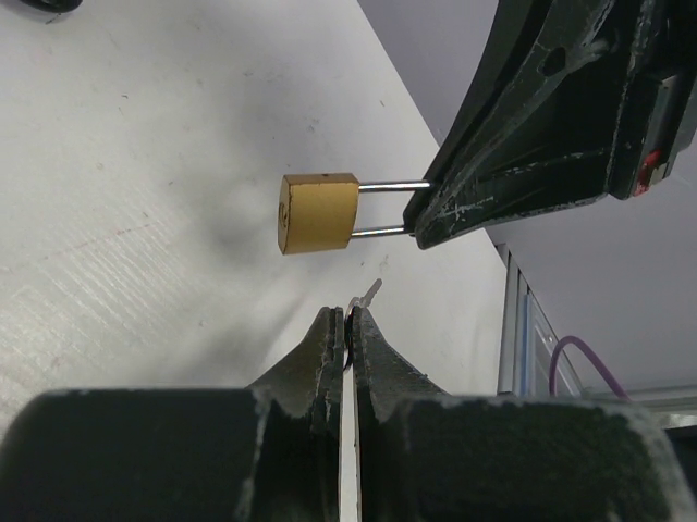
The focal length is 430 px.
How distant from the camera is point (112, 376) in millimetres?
127

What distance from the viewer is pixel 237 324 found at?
168 mm

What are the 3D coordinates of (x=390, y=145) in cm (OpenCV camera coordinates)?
(3.2, -9.3, 32.9)

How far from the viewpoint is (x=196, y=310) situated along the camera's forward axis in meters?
0.156

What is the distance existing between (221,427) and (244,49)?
9.13 inches

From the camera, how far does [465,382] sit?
0.314 metres

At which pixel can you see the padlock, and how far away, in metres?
[318,213], 0.147 metres

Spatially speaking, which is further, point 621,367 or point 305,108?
point 621,367

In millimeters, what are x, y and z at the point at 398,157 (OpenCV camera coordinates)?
(38, -85, 334)

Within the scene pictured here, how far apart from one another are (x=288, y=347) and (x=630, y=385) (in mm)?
608

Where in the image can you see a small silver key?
(370, 291)

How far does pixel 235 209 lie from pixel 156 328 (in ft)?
0.211

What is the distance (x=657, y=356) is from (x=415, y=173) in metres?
0.451

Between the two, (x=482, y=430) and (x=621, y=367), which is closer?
(x=482, y=430)

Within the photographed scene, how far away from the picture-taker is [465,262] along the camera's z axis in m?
0.384

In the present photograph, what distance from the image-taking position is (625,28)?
131 millimetres

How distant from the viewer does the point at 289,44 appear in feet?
0.847

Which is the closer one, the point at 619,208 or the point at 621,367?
the point at 619,208

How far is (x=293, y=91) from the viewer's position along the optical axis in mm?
246
